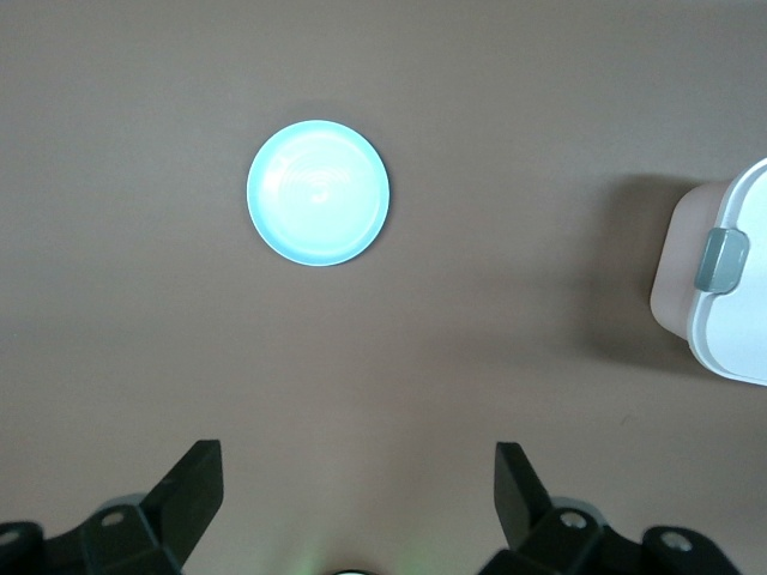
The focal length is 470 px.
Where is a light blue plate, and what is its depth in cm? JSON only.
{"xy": [318, 182], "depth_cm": 60.6}
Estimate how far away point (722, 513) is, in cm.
67.6
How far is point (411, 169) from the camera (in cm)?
60.7
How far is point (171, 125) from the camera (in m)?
0.61
